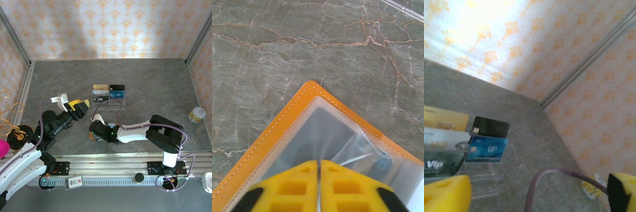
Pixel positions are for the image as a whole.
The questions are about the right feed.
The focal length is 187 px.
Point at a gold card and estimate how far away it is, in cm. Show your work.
Pixel: (440, 118)
Edge pixels: (439, 128), (441, 108)
Apparent span = sqrt((441 - 439)^2 + (128 - 108)^2) = 20 px
Actual span: about 3.2 cm
Distance = focal length * actual span / apparent span = 187 * 3.2 / 20 = 29.9 cm
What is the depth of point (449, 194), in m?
0.072
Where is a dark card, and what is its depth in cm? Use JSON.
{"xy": [431, 164], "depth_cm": 28.9}
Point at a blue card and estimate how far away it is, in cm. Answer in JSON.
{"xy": [488, 149], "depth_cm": 37.1}
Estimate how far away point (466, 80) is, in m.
0.630
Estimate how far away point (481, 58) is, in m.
0.646
